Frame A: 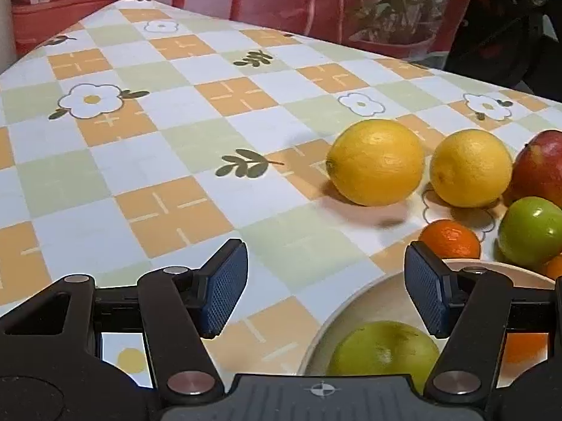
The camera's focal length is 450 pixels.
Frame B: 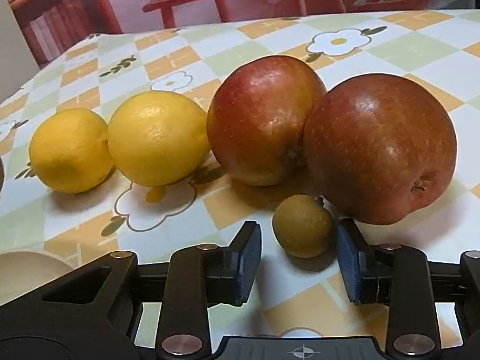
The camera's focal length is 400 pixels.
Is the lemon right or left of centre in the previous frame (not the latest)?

right

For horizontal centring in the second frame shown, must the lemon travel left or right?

right

